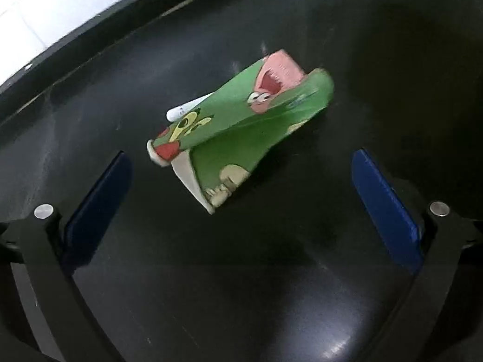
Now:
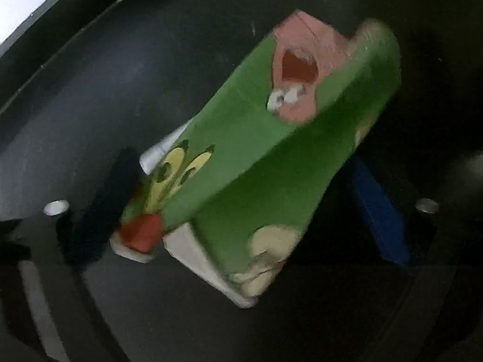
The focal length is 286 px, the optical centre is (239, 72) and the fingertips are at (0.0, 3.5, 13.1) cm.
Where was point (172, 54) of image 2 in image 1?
[197, 57]
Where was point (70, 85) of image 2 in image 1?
[121, 69]
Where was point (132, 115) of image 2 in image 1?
[164, 92]
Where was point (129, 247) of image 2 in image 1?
[157, 153]
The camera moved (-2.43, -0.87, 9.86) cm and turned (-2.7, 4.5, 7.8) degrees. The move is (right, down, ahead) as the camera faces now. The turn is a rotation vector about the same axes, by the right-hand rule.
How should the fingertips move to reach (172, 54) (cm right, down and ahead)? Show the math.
Match in image 1: (197, 57)
Lens distortion: small
Corrected for the turn = (197, 57) rotated by (2.7, -4.5, -7.8) degrees = (171, 51)
Parallax in y = 51 - 54 = -3 px, too small to triangulate
Depth: about 19.1 cm
Right of the camera = (x - centre x) * depth / focal length = (172 - 239) * 19.1 / 286 = -4.5 cm
Down from the camera = (y - centre y) * depth / focal length = (54 - 72) * 19.1 / 286 = -1.2 cm
Offset = (right, down, depth) - fingertips = (-4.5, -1.2, 19.1) - (0.0, 3.5, 13.1) = (-4.5, -4.7, 6.0) cm
Between the fingers? no
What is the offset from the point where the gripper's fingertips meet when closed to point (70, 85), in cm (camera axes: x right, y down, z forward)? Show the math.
Match in image 1: (121, 69)
Lens distortion: too large to triangulate
Depth: about 19.7 cm
Right of the camera: about -13.3 cm
Down from the camera: about 1.0 cm
Offset = (right, down, depth) - fingertips = (-13.3, 1.0, 19.7) - (0.0, 3.5, 13.1) = (-13.3, -2.5, 6.6) cm
Between the fingers? no
